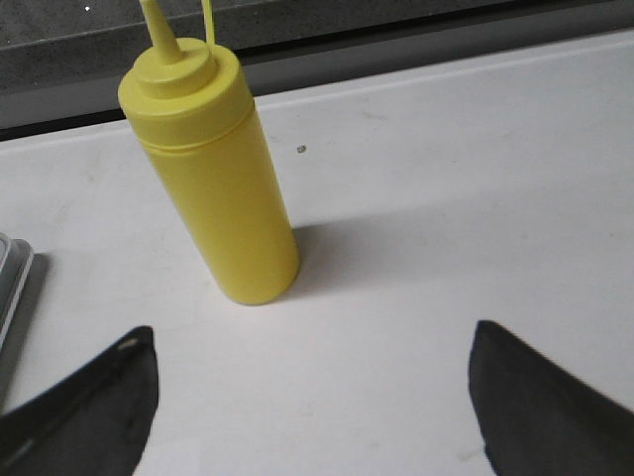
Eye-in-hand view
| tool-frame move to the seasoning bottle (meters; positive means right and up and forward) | -0.05, 0.01, 0.13 |
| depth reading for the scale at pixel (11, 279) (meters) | 0.36 |
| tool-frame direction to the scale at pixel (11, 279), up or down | down |
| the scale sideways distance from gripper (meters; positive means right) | -0.22 |
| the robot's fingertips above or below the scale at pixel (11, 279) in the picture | below |
